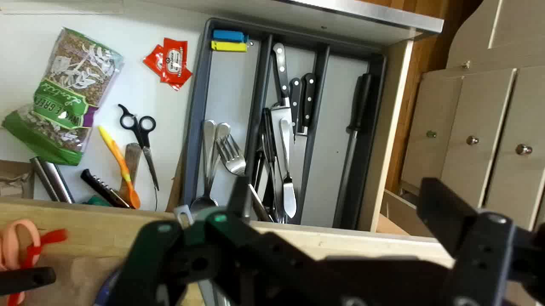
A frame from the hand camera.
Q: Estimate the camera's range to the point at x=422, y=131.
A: It's roughly 139.1 cm from the lens.
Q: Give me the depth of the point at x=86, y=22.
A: Somewhere near 53.4 cm.
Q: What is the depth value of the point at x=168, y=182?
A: Close to 60.1 cm.
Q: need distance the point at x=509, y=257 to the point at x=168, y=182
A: Around 58.1 cm, point to point.
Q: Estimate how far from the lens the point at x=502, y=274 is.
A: 8.1 cm from the camera.
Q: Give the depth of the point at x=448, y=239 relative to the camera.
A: Roughly 13.1 cm from the viewpoint.
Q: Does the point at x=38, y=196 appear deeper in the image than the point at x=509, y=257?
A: yes
